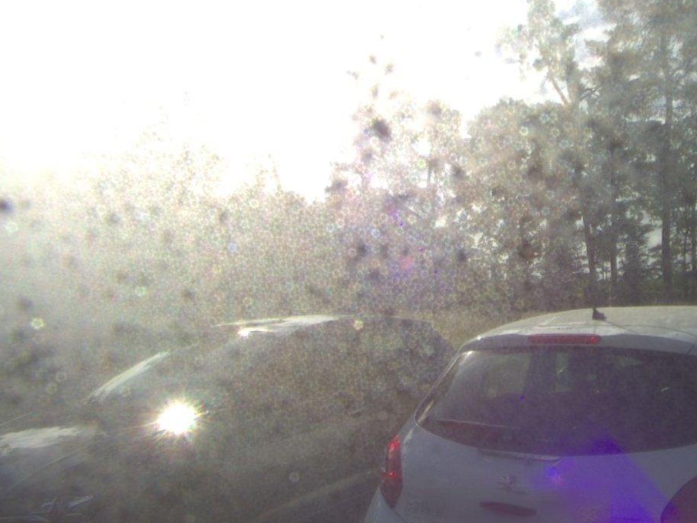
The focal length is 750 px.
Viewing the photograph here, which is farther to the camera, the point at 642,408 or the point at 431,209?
the point at 431,209

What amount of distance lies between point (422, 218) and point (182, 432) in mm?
60086

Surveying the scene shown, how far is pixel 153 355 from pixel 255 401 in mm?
1312

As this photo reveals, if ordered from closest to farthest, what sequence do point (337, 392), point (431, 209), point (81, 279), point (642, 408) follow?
point (642, 408)
point (337, 392)
point (81, 279)
point (431, 209)

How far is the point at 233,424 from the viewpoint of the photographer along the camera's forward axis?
4.33 m

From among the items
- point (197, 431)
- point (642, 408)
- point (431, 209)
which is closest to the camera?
point (642, 408)

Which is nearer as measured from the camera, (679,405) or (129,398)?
(679,405)

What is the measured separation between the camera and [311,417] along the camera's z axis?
4779 mm

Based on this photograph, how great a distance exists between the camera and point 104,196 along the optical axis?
19.8m

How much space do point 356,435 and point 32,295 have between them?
71.5 metres

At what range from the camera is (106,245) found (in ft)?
71.5

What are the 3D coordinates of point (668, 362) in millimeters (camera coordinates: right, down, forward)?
(1151, 348, 2567)

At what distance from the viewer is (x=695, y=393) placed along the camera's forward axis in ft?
8.43

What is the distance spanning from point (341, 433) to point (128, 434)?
130 cm

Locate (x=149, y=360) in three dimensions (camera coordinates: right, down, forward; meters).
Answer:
(-1.38, 0.68, 5.54)

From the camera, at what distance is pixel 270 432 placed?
14.7 feet

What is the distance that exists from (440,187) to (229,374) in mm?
51729

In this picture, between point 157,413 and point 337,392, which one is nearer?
point 157,413

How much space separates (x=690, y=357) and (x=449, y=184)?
174 feet

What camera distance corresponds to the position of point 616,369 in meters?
2.75

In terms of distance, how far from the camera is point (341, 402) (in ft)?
16.2

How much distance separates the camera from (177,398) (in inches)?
184

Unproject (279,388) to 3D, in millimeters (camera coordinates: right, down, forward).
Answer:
(-394, 719, 4487)
